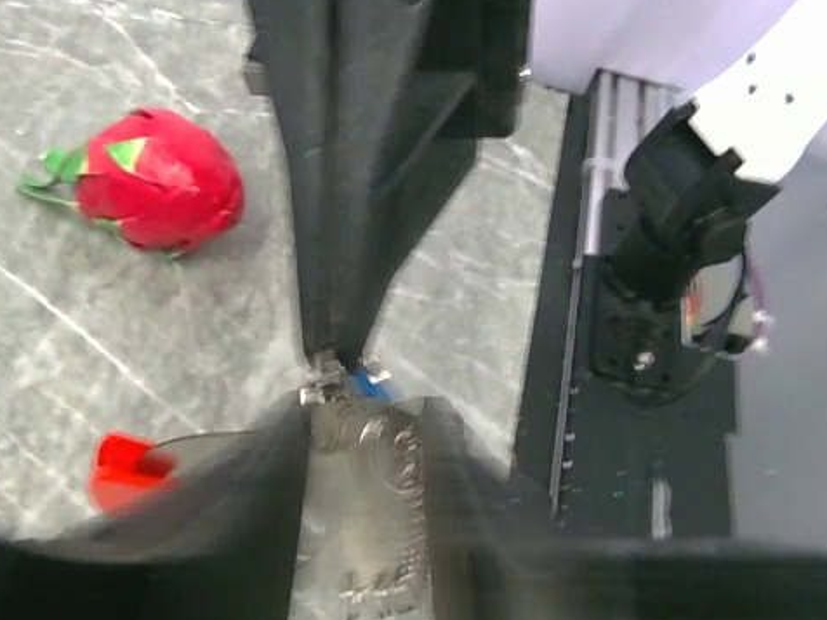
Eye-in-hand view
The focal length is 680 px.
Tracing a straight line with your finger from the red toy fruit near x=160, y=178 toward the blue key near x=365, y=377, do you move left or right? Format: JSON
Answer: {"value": "right"}
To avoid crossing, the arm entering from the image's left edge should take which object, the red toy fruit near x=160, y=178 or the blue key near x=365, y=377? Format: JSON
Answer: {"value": "the red toy fruit"}
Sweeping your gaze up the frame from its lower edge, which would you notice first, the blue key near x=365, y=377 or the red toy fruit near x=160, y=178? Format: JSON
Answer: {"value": "the blue key"}
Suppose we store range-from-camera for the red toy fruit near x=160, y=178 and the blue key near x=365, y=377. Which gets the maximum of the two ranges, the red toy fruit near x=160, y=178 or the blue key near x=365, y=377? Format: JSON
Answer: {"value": "the red toy fruit"}
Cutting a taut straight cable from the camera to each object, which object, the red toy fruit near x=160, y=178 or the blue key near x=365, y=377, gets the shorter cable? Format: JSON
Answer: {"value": "the blue key"}
